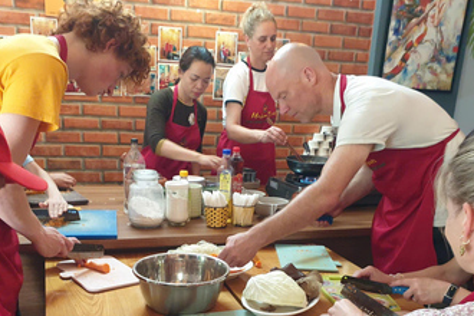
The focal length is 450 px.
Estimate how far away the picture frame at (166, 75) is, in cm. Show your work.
Endpoints: (167, 62), (167, 87)
True span ≈ 21.0 cm
Apparent span = 87 − 62 = 25 px
Distance from the camera = focal length × true span ÷ apparent span = 450 × 21.0 ÷ 25 = 378.0 cm
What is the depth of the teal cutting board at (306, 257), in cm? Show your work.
Endpoints: (279, 262), (336, 263)
True span ≈ 24.1 cm
Apparent span = √((336 − 279)² + (263 − 262)²) = 57 px
Distance from the camera = focal length × true span ÷ apparent span = 450 × 24.1 ÷ 57 = 190.3 cm
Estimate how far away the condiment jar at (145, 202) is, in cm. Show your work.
Endpoints: (145, 169), (145, 228)
True span ≈ 26.4 cm
Apparent span = 228 − 169 = 59 px
Distance from the camera = focal length × true span ÷ apparent span = 450 × 26.4 ÷ 59 = 201.4 cm
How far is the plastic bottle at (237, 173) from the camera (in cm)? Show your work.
Endpoints: (237, 146), (237, 192)
True span ≈ 24.8 cm
Apparent span = 192 − 146 = 46 px
Distance from the camera = focal length × true span ÷ apparent span = 450 × 24.8 ÷ 46 = 242.6 cm
